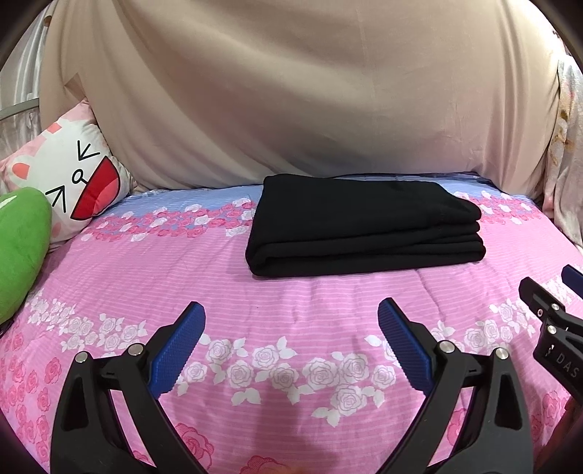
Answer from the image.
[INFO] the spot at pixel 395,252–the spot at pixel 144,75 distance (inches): 22
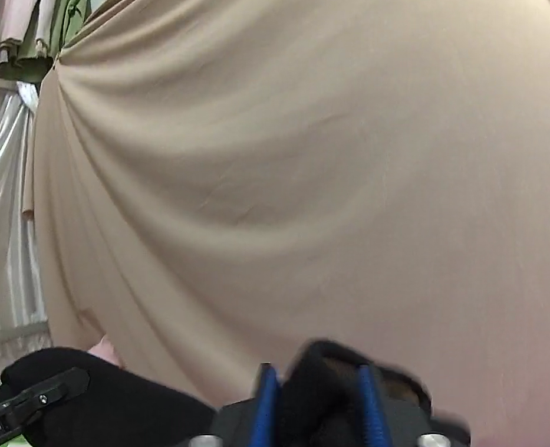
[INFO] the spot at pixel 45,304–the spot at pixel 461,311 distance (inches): 40
